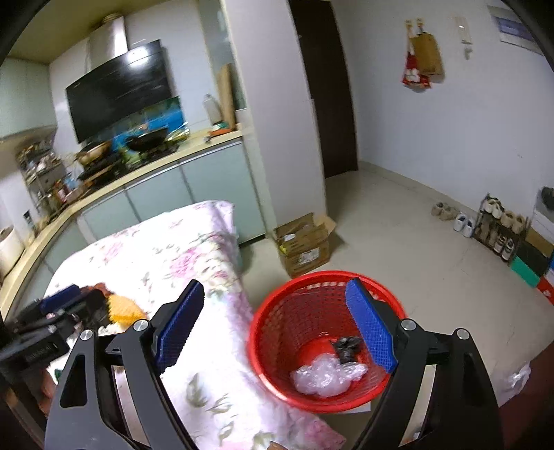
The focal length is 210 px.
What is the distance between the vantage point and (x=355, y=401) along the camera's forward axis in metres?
0.153

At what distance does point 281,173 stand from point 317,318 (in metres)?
0.805

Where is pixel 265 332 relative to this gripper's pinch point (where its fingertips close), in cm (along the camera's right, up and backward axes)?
(-1.5, -10.9, -14.1)

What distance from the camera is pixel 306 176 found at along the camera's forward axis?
1.090 meters

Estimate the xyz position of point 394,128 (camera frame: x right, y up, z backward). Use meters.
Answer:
(1.109, 0.917, -1.597)

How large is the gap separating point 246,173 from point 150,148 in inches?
26.42

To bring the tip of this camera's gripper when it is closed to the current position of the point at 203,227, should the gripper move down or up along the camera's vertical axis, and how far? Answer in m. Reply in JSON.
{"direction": "up", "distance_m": 0.035}

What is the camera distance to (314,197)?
3.856 ft

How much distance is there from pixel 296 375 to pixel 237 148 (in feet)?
3.701

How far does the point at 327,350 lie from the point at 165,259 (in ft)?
1.216

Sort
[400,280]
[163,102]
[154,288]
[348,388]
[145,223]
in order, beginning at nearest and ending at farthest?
[348,388] → [154,288] → [145,223] → [400,280] → [163,102]

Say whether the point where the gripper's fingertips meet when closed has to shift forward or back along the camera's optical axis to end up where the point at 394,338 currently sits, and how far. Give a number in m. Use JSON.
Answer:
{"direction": "back", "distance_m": 0.063}

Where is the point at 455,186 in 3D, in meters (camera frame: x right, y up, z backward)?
(1.455, 0.331, -1.229)

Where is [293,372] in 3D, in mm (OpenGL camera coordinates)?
(30, -241, -294)

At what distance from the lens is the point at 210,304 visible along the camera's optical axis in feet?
0.917

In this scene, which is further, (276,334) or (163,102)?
(163,102)

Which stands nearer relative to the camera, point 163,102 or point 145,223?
point 145,223

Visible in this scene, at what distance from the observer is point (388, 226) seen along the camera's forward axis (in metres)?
1.359

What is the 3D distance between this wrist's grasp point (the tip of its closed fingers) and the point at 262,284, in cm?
108.8

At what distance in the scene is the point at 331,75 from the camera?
1.669m

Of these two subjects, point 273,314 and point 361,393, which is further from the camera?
point 273,314

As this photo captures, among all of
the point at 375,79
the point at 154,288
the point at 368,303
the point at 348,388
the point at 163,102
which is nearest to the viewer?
the point at 368,303

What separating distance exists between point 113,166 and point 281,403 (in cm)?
150.0

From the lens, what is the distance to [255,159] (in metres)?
1.073

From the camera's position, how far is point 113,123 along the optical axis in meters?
1.080

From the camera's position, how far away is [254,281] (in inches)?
47.42

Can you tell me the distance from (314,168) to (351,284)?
1.044m
